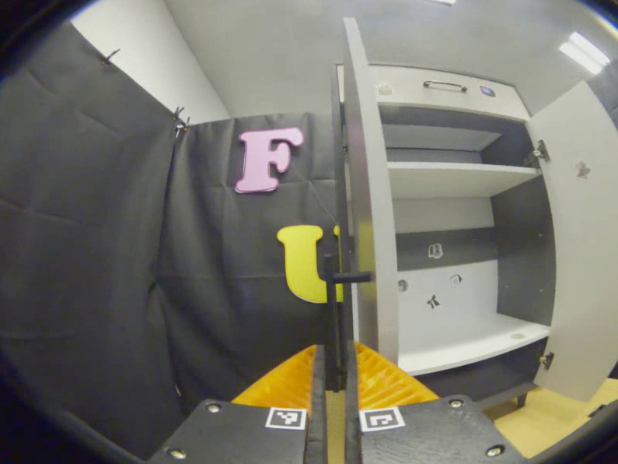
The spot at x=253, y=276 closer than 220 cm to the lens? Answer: Yes.
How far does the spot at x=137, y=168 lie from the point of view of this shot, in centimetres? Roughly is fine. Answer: 78 cm.
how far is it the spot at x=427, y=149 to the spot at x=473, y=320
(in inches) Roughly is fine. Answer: 26 in.
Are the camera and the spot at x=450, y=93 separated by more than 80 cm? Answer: No.
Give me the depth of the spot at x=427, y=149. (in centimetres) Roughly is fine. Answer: 69 cm.
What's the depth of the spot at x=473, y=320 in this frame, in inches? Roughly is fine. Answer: 24 in.
